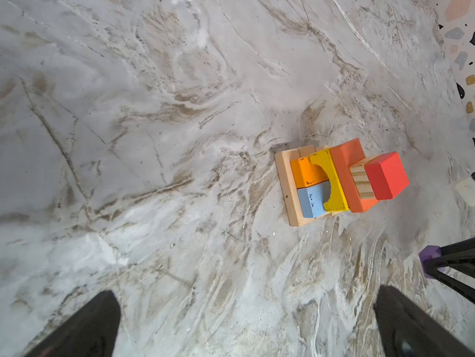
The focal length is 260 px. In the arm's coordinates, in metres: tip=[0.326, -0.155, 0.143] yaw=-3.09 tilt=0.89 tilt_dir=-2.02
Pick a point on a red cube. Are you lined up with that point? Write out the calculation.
Red cube: pixel (386, 175)
Where the gripper would land, going straight down: (159, 271)
Offset right in the picture ≈ 0.151 m
Offset up in the picture ≈ 0.067 m
Picture right, in the arm's axes = (cos(yaw), sin(yaw)) = (cos(-3.09), sin(-3.09)) = (-0.999, -0.052)
Picture up, in the arm's axes = (-sin(yaw), cos(yaw)) = (0.052, -0.999)
Move = offset right × picture right + offset up × picture up = 0.151 × (-0.999, -0.052) + 0.067 × (0.052, -0.999) = (-0.147, -0.075) m
Goal = tip + move = (0.326, -0.155) + (-0.147, -0.075) = (0.179, -0.230) m
Length of the move = √((-0.147)² + (-0.075)²) = 0.165 m
Lined up (within 0.02 m)? 0.165 ≥ 0.02, so no
